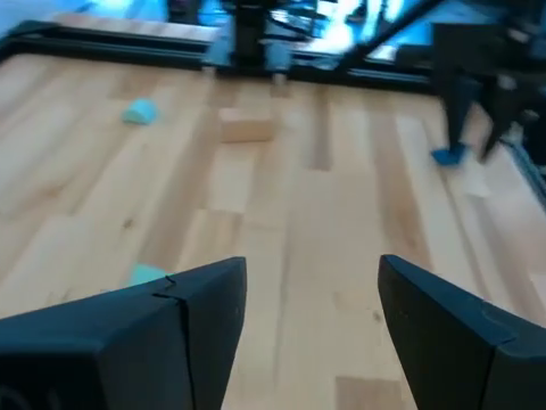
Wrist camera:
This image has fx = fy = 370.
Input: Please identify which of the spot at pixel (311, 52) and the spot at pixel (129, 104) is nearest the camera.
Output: the spot at pixel (129, 104)
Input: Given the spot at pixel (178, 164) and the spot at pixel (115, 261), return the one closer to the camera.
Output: the spot at pixel (115, 261)
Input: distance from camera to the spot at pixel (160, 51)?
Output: about 57.6 centimeters
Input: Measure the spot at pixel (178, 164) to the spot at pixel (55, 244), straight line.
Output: about 14.5 centimeters
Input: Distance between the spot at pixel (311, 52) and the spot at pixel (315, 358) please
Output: about 49.2 centimeters
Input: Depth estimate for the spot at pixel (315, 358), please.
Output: about 26.0 centimeters
